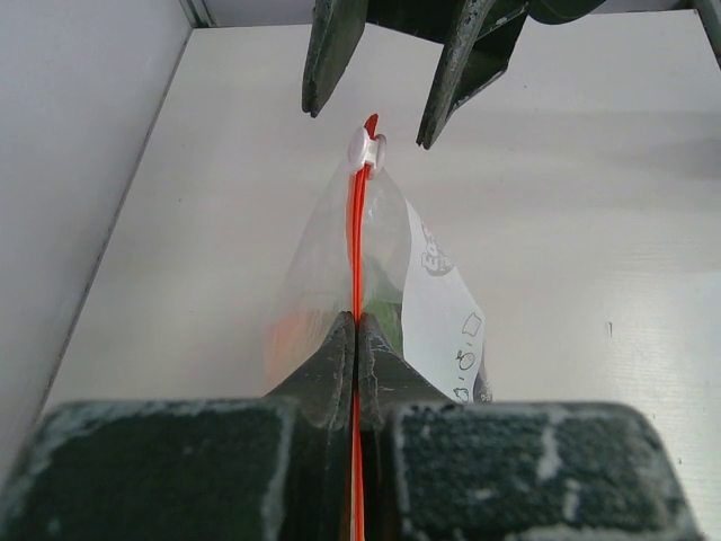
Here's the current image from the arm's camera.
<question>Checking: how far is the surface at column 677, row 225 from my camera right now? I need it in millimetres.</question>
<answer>435 mm</answer>
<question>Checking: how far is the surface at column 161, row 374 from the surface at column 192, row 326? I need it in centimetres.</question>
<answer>5.3 cm</answer>
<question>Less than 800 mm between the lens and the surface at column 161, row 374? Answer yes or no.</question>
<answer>yes</answer>
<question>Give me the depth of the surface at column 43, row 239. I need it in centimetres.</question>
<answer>42.7 cm</answer>
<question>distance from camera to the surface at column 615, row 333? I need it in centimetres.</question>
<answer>39.3 cm</answer>
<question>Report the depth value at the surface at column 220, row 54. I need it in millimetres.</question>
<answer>629 mm</answer>
